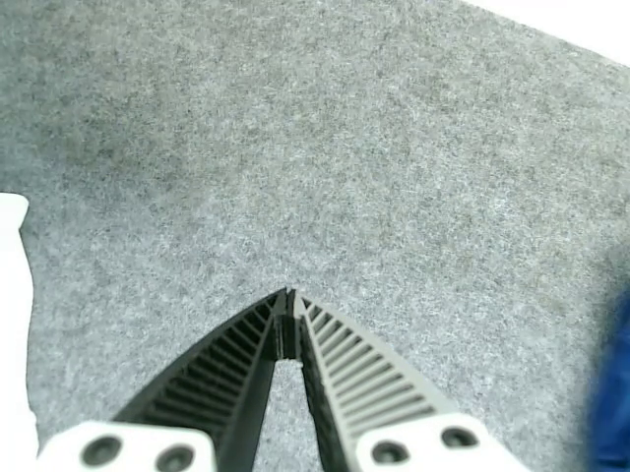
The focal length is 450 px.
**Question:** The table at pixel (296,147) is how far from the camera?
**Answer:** Looks like 204 mm.

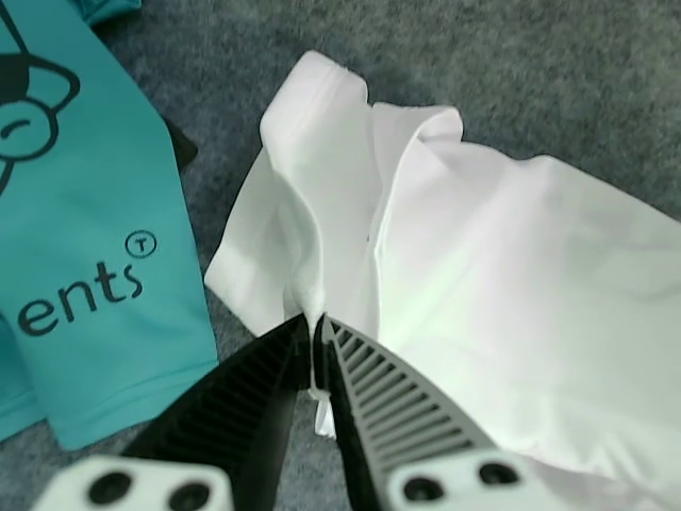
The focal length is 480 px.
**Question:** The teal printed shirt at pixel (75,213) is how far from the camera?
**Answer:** Looks like 173 mm.

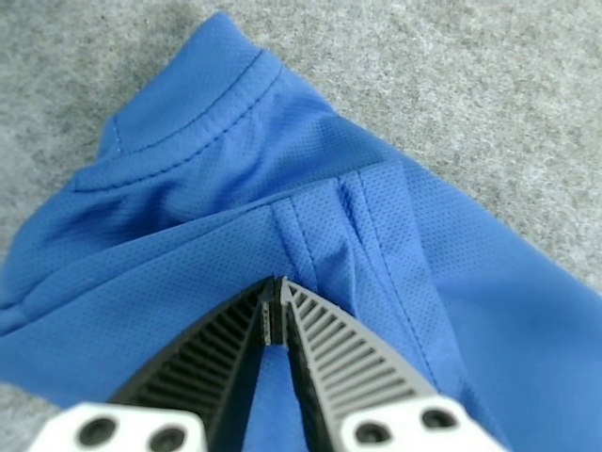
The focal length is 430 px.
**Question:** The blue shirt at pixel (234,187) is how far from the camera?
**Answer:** Looks like 142 mm.

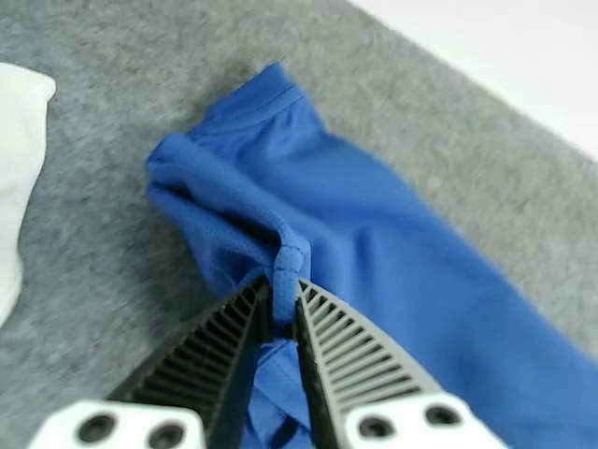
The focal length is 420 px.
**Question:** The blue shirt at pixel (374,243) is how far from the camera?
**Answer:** Looks like 227 mm.

